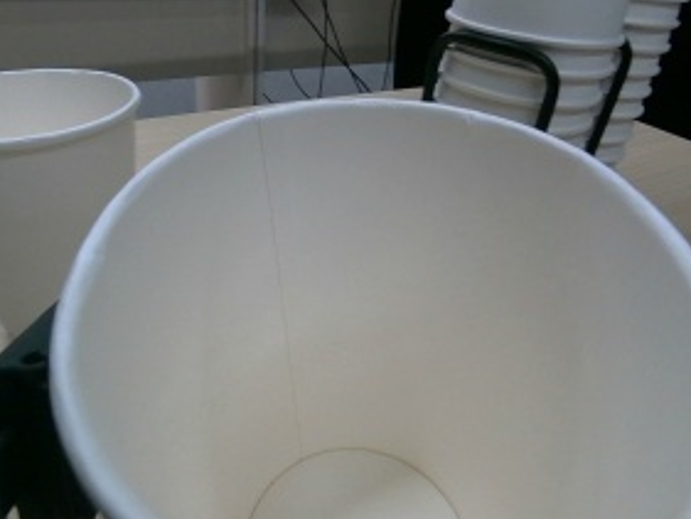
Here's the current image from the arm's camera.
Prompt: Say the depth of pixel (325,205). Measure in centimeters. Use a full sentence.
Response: Along the camera's viewing axis, pixel (325,205) is 10.7 centimetres out.

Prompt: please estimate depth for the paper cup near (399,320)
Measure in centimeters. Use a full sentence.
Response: The depth of the paper cup near (399,320) is 12.6 centimetres.

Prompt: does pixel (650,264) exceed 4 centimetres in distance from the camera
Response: yes

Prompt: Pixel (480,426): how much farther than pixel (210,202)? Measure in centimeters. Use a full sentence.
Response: The depth of pixel (480,426) exceeds that of pixel (210,202) by 3.0 centimetres.

